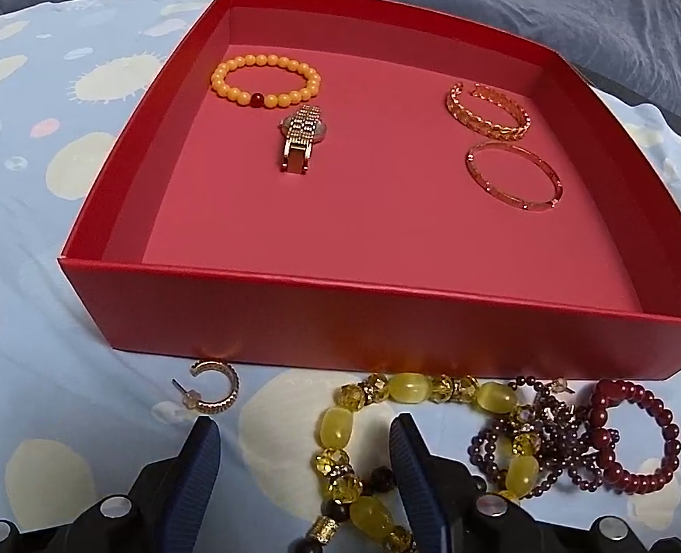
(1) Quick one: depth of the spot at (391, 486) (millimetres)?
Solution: 115 millimetres
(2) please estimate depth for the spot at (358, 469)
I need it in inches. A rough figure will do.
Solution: 5 inches
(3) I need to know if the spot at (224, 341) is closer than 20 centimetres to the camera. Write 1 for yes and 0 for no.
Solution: 1
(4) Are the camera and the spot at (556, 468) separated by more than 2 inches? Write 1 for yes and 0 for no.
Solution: 1
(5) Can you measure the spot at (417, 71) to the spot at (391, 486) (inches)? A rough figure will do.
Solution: 10 inches
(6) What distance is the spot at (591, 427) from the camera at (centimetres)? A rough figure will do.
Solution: 13 centimetres
